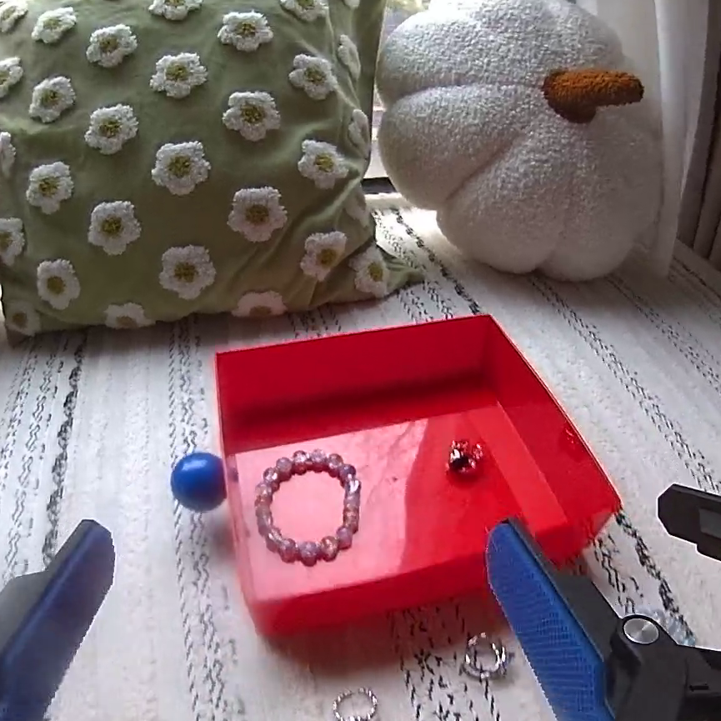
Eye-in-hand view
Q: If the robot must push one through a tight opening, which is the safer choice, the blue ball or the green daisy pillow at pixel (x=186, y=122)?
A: the blue ball
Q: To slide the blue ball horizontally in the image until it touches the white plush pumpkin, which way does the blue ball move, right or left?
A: right
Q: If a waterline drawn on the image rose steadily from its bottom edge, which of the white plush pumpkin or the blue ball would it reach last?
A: the white plush pumpkin
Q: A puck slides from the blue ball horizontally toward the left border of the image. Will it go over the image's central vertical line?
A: no
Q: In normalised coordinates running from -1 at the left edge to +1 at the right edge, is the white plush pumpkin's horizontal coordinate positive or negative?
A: positive
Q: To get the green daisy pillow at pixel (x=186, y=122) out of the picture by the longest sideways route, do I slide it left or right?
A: right
